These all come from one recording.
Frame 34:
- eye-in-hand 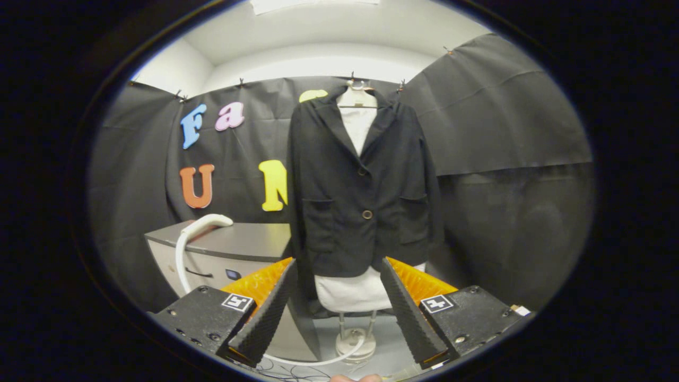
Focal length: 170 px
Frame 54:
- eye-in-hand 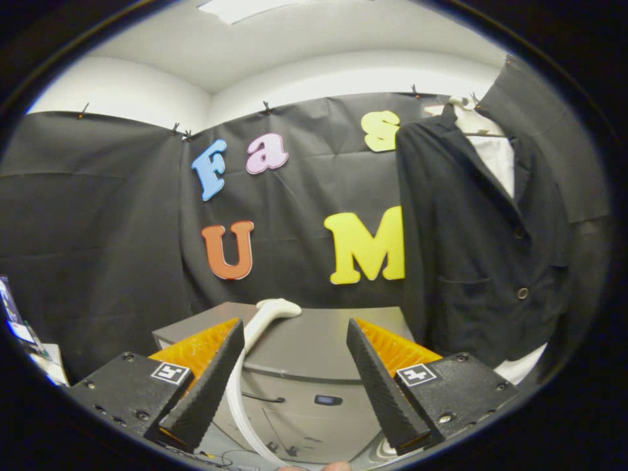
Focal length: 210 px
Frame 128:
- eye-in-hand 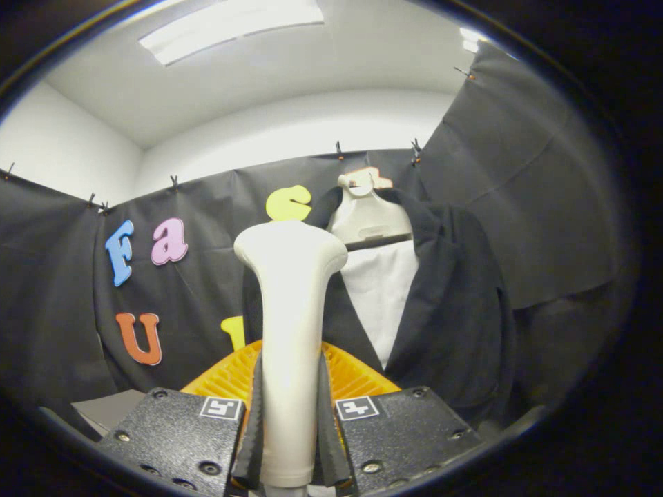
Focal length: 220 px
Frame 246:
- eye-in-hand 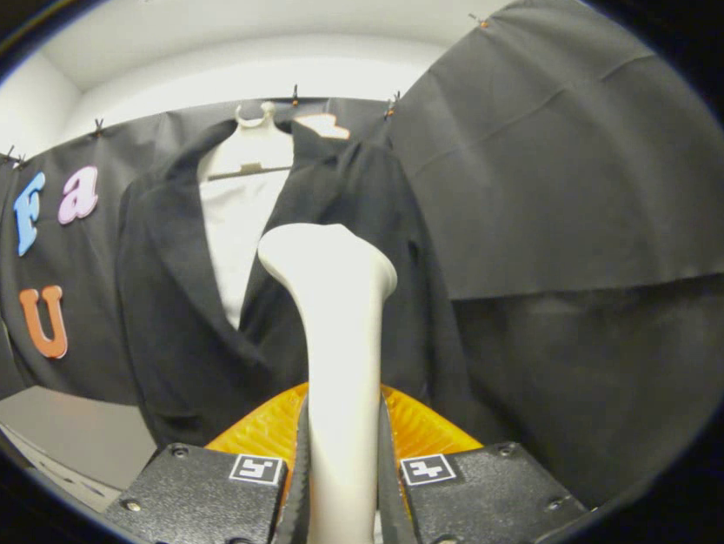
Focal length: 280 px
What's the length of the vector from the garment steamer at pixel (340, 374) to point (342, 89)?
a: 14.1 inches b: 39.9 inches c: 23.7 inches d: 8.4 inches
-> b: 39.9 inches
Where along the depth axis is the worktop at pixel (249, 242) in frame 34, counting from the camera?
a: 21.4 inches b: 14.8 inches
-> b: 14.8 inches
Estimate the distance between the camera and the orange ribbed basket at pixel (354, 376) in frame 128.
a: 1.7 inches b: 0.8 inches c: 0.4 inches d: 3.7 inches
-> d: 3.7 inches
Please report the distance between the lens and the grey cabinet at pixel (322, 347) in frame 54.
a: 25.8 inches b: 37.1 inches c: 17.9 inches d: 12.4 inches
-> d: 12.4 inches
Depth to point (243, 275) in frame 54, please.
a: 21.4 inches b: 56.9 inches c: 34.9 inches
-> c: 34.9 inches
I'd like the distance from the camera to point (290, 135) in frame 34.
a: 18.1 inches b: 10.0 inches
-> a: 18.1 inches
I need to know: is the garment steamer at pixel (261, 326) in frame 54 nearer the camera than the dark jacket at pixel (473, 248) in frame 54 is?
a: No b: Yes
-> a: No
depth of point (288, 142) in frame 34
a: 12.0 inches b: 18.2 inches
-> b: 18.2 inches
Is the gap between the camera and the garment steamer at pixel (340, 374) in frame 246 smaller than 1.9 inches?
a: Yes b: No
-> b: No
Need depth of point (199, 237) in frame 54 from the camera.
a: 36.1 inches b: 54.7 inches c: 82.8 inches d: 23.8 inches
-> a: 36.1 inches
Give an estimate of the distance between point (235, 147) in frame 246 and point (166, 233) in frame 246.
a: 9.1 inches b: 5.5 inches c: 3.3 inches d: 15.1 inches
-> b: 5.5 inches
